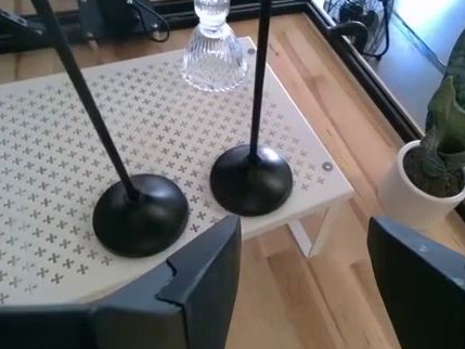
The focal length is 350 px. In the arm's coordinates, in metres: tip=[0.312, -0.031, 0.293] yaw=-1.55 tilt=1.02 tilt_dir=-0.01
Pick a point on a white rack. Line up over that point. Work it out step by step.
White rack: at (23, 168)
Going straight down, the gripper lands at: (279, 339)
Error right in the image ≈ -0.210 m
Error up in the image ≈ 0.119 m
Image right, in the arm's axes = (cos(yaw), sin(yaw)) = (cos(-1.55), sin(-1.55)) = (0.021, -1.000)
Image up, in the arm's axes = (-sin(yaw), cos(yaw)) = (1.000, 0.021)
Move = error right * image right + error up * image up = -0.210 * (0.021, -1.000) + 0.119 * (1.000, 0.021) = (0.115, 0.212) m
Goal = tip + move = (0.312, -0.031) + (0.115, 0.212) = (0.427, 0.181) m
Distance to move = sqrt(0.115^2 + 0.212^2) = 0.241 m
Lined up before the move (within 0.02 m)? 0.241 >= 0.02, so no
